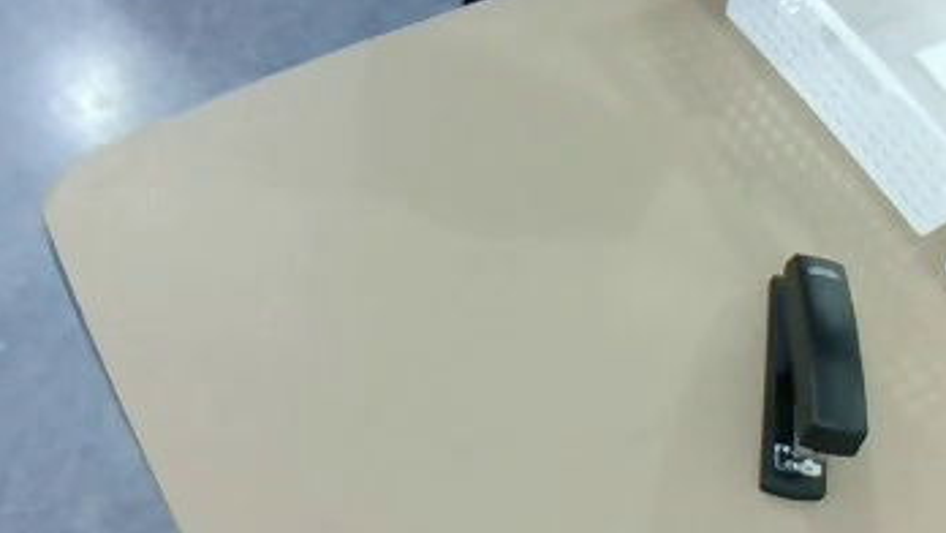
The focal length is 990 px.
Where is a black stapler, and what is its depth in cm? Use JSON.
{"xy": [816, 376], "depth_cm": 42.6}
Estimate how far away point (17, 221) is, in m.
1.471
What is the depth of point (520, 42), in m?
0.562
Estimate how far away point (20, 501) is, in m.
1.270
